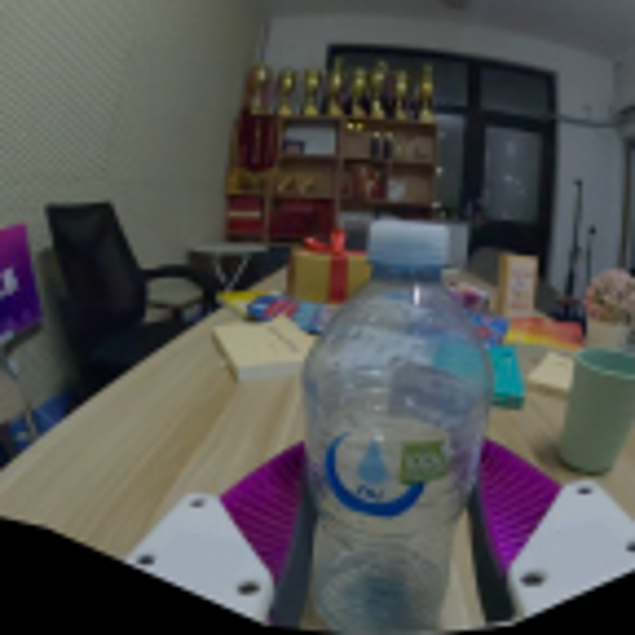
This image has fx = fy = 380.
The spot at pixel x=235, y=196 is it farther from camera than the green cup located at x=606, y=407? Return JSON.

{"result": true}

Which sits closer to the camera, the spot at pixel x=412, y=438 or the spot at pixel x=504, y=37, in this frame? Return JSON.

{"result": "spot at pixel x=412, y=438"}

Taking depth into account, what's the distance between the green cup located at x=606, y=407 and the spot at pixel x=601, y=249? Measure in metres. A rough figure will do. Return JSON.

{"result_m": 4.1}

